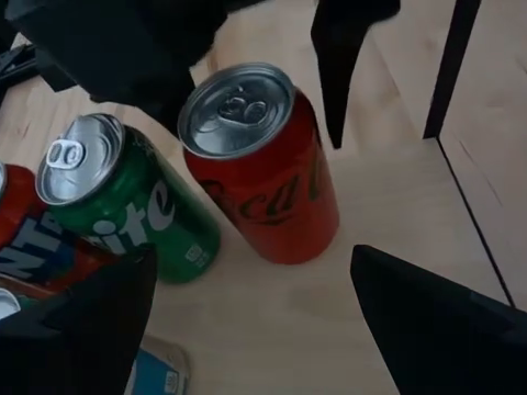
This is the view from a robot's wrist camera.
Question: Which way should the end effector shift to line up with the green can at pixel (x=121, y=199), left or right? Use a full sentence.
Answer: For alignment with the green can at pixel (x=121, y=199), the direction of travel is left.

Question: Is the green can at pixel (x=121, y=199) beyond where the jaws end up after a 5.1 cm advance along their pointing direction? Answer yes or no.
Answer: yes

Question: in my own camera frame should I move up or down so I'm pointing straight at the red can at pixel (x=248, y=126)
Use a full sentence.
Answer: In image space, the end effector points at the red can at pixel (x=248, y=126) after moving up.

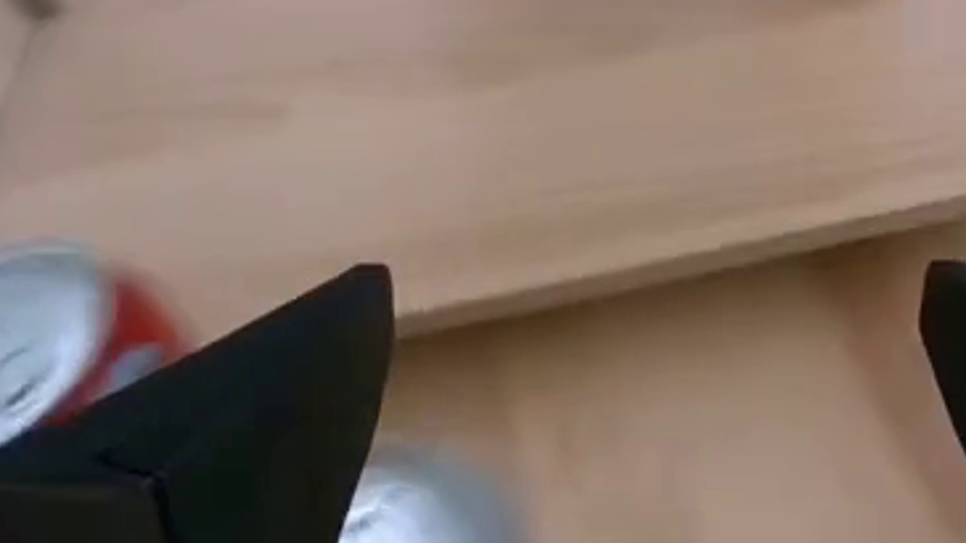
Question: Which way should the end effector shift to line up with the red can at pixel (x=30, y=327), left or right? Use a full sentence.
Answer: For alignment with the red can at pixel (x=30, y=327), the direction of travel is left.

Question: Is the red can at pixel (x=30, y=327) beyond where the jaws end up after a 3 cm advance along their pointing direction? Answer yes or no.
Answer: yes

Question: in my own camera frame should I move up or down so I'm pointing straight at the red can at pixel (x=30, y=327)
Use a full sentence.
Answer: In image space, the end effector points at the red can at pixel (x=30, y=327) after moving down.

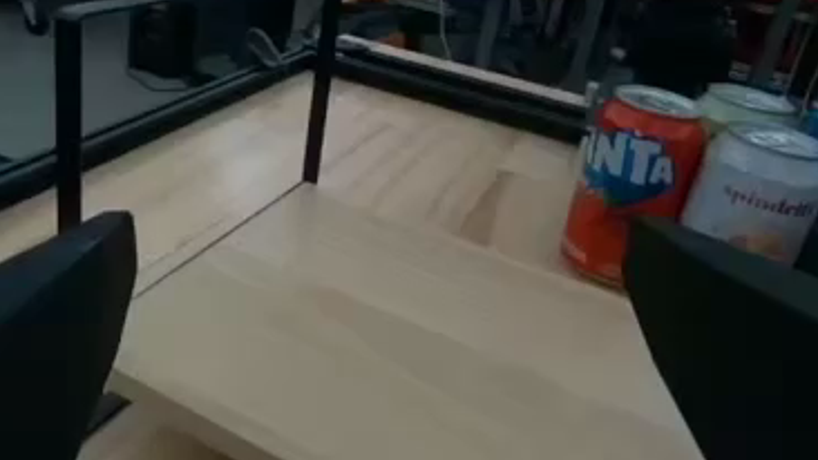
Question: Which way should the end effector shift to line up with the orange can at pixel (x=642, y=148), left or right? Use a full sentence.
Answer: For alignment with the orange can at pixel (x=642, y=148), the direction of travel is right.

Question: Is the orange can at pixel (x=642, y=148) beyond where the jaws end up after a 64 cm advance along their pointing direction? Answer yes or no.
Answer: no

